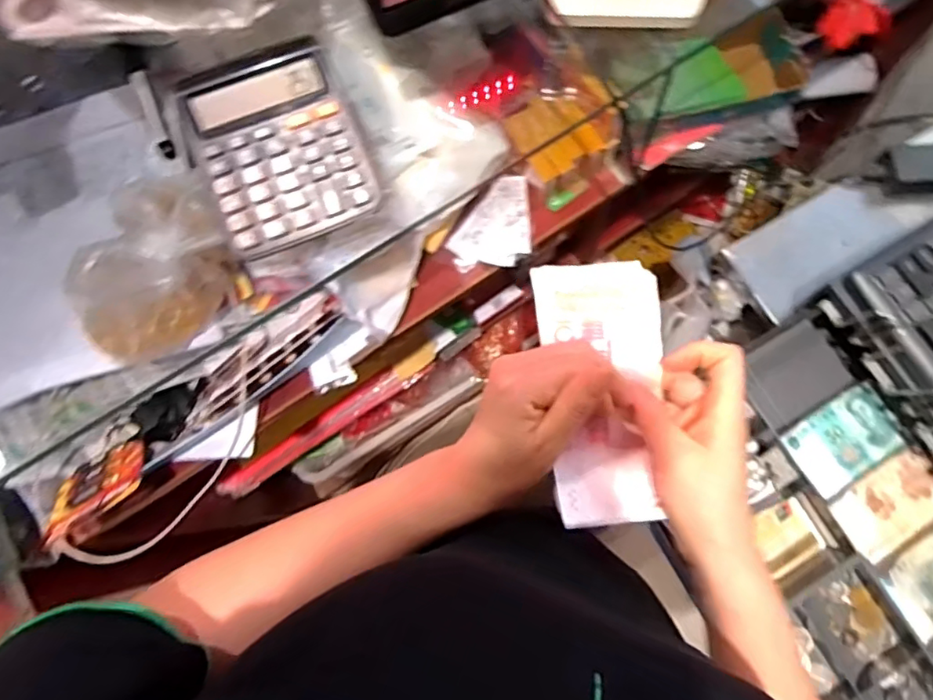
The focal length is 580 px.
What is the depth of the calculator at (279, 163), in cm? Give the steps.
Endpoints: (242, 59), (314, 239)
Physical span ≈ 14.7 cm
Apparent span = sqrt((314 - 242)^2 + (239 - 59)^2) = 194 px
Distance = focal length * physical span / apparent span = 580 * 14.7 / 194 = 43.9 cm
